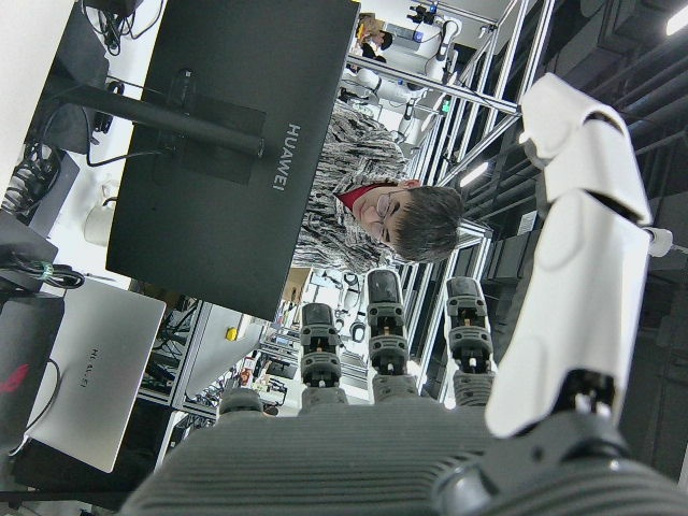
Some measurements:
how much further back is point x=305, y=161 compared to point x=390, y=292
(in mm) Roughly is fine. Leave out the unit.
572
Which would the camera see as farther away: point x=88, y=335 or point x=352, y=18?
point x=88, y=335
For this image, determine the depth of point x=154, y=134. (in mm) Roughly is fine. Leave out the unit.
827
